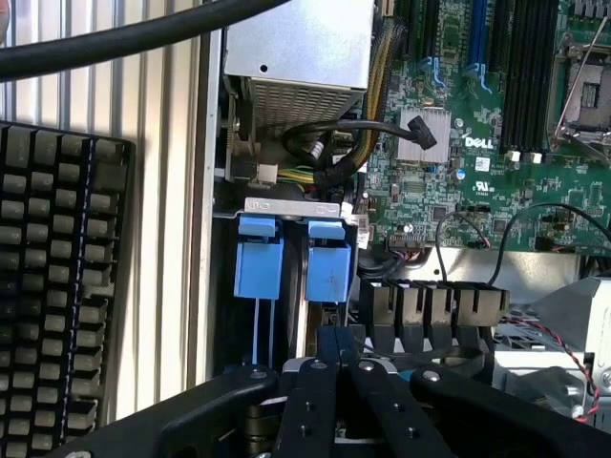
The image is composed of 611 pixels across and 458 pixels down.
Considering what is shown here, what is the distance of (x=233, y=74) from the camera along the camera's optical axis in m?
0.158

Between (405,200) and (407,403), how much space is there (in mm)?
257

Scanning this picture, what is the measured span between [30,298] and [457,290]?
0.318 m

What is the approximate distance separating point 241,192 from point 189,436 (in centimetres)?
13.7

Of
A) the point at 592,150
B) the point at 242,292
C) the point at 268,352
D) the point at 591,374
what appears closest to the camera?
the point at 242,292

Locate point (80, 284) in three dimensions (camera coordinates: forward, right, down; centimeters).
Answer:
(29.4, -17.7, 4.1)

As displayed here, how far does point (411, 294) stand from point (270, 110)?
150 mm

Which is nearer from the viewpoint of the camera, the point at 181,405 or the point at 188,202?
the point at 181,405

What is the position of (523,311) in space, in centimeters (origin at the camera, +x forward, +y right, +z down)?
(34.6, 20.3, 7.3)

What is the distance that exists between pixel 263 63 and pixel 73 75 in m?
0.233

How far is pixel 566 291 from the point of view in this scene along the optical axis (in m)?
0.287

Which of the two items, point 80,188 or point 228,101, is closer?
point 228,101

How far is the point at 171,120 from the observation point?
12.45 inches

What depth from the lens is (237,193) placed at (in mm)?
197

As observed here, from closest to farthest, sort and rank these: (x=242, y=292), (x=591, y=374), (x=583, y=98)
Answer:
(x=242, y=292)
(x=591, y=374)
(x=583, y=98)

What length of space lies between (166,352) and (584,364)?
13.10 inches

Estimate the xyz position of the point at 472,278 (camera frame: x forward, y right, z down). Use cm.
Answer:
(35.1, 15.7, 4.2)

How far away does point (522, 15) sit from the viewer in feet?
1.044

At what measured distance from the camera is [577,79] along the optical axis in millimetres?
302

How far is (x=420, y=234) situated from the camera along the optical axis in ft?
1.086

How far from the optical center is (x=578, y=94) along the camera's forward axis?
0.333 metres

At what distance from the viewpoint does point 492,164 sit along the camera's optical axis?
333 millimetres

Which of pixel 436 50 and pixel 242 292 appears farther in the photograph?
pixel 436 50
